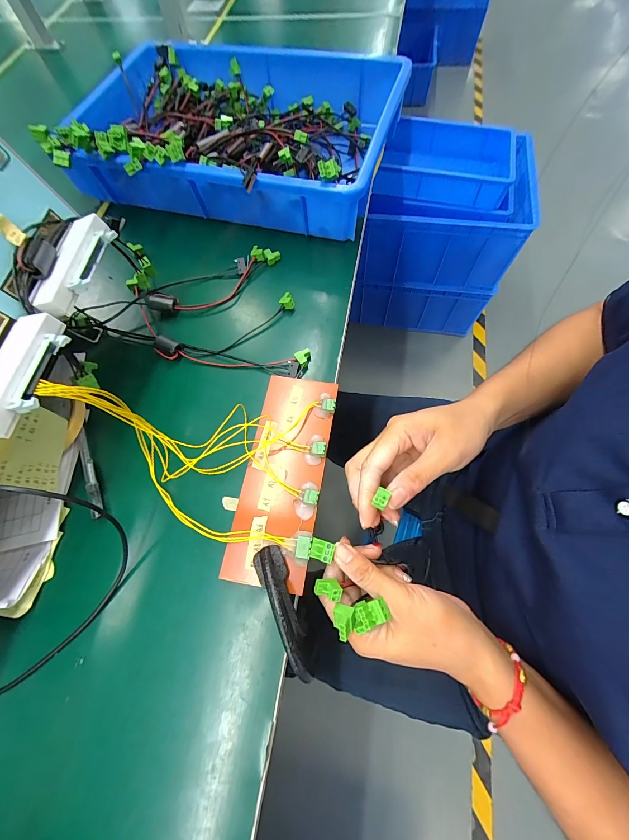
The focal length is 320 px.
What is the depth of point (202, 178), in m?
0.387
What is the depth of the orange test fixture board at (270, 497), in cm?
29.6
